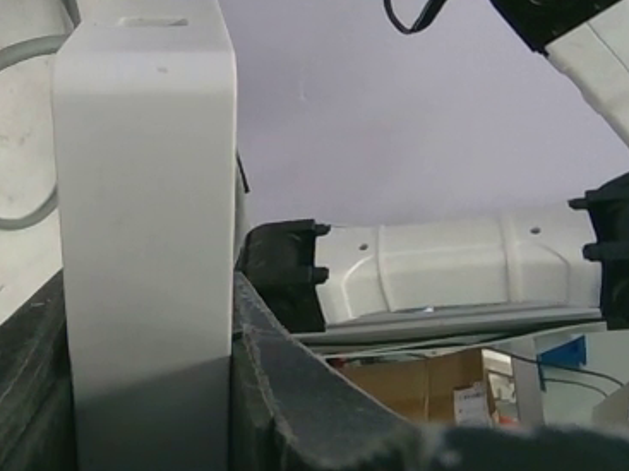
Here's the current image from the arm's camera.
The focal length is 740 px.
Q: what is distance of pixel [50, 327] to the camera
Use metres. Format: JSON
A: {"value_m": 0.102}
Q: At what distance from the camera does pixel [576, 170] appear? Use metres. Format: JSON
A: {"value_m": 0.902}
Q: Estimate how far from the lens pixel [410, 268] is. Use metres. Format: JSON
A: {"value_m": 0.559}
